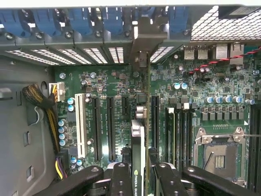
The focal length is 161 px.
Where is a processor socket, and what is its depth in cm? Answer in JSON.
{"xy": [220, 156], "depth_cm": 23.2}
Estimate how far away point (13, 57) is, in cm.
14.3
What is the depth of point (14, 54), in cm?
13.5
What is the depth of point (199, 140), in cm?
23.0
